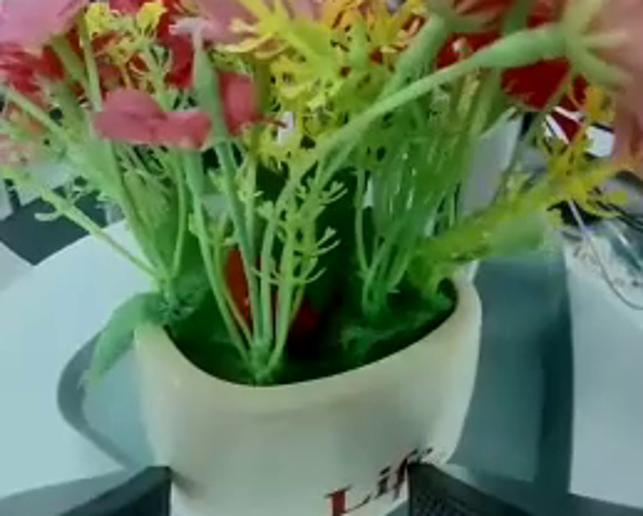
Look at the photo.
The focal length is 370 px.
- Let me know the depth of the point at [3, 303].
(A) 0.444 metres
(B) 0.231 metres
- B
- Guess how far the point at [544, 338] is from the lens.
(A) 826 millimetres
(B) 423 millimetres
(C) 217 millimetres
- C
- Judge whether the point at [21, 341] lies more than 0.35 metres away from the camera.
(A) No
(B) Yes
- A
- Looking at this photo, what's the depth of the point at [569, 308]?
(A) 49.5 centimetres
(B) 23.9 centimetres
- B
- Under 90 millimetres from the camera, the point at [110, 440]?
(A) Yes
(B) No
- B
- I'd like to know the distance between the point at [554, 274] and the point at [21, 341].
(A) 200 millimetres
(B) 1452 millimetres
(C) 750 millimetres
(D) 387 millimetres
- D
